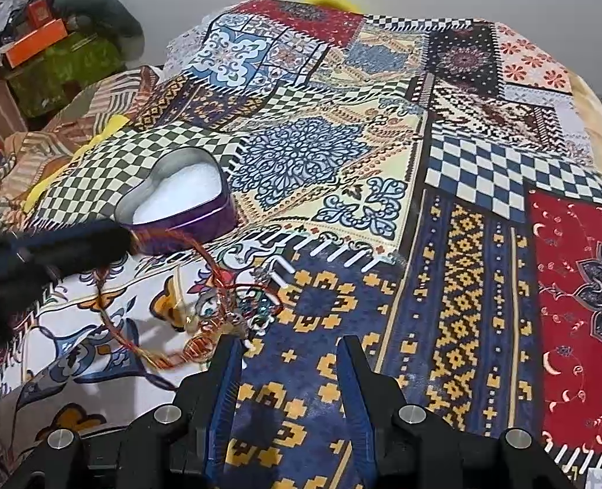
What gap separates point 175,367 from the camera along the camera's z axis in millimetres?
159

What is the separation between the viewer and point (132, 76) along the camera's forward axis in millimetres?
915

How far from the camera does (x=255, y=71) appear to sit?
51.5 centimetres

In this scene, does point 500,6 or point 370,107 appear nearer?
point 370,107

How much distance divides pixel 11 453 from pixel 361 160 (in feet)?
1.000

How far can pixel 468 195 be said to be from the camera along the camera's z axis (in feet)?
0.766

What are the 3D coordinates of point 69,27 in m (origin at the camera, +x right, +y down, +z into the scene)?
(-0.959, -0.941, 1.076)

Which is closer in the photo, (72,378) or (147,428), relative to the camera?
(147,428)

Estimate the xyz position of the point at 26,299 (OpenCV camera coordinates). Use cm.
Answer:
(-8.3, 1.6, 8.5)

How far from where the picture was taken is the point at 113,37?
52.96 inches

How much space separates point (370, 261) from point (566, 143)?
1.317 feet

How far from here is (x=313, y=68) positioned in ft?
1.740

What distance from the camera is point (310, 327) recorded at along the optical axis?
0.556 feet

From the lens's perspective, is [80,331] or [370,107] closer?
[80,331]

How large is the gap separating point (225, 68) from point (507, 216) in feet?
1.544

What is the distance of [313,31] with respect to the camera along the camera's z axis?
0.594 m

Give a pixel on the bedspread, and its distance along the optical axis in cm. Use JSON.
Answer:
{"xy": [470, 223], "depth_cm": 22.2}

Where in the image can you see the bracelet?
[203,252]

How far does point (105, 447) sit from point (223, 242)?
18.4cm
